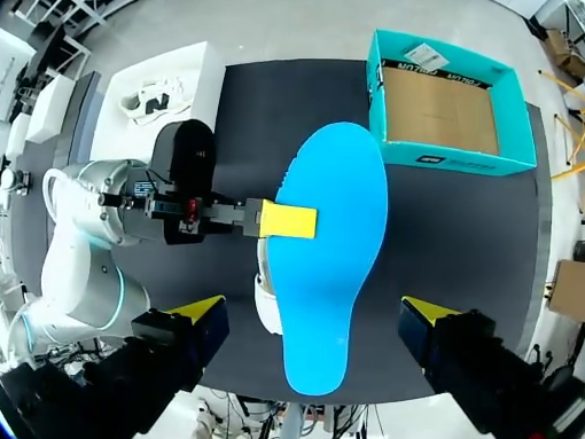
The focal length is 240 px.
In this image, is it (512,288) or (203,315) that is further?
(512,288)

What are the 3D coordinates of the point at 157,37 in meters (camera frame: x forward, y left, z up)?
(1.548, 1.362, 1.724)

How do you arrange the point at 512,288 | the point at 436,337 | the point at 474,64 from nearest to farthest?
the point at 436,337 < the point at 474,64 < the point at 512,288

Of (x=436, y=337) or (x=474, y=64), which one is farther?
(x=474, y=64)

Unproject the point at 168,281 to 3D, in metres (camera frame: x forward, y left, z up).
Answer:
(0.616, 0.362, -0.179)

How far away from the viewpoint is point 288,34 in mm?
1362

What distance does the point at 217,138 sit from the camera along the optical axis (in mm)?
591

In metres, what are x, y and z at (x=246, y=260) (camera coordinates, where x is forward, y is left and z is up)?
(0.579, 0.115, -0.101)

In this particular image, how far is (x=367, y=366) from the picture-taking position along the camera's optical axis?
537 millimetres

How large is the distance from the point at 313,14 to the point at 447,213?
5.813 ft

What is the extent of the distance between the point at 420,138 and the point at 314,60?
35.3cm

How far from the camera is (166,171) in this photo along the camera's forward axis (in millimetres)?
174

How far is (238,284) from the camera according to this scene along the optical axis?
583 mm

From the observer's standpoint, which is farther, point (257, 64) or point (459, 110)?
point (257, 64)

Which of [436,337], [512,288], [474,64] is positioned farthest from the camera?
[512,288]

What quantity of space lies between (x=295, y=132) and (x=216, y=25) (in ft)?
5.851

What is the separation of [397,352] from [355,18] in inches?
79.26

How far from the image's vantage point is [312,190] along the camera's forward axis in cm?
18.0

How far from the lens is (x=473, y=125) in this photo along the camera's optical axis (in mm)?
484

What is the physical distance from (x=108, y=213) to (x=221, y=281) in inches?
16.88

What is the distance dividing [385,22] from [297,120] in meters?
1.566

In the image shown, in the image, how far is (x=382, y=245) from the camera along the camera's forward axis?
533 mm

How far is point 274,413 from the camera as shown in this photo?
3.251 ft
